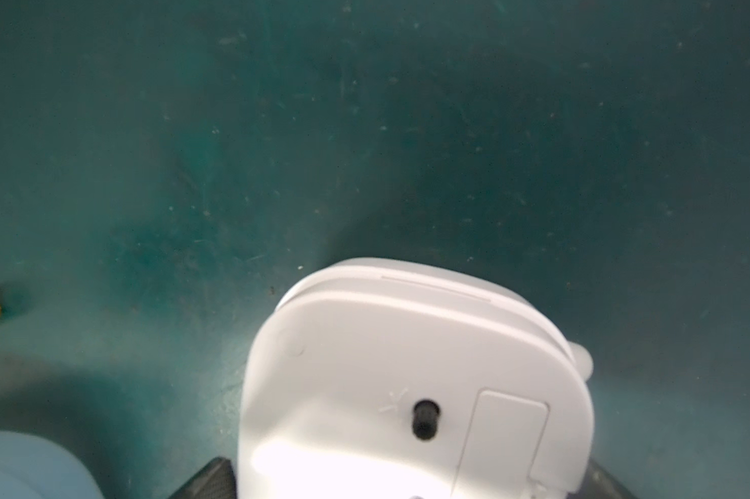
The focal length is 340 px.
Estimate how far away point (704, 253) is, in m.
0.110
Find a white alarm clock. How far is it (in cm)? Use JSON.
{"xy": [371, 356], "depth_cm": 8.2}
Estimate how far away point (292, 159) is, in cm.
11.7
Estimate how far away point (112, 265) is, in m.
0.133
